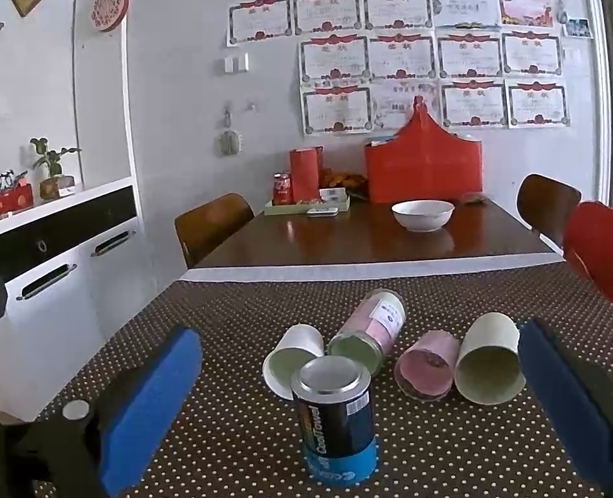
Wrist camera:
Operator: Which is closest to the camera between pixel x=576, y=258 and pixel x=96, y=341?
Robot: pixel x=576, y=258
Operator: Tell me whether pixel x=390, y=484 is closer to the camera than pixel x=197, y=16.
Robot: yes
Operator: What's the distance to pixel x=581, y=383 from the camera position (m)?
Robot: 0.073 metres
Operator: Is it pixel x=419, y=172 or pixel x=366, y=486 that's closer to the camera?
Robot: pixel x=366, y=486
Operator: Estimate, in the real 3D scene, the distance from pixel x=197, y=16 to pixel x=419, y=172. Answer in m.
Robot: 1.161 metres
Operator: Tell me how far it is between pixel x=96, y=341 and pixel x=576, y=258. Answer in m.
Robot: 1.689 metres
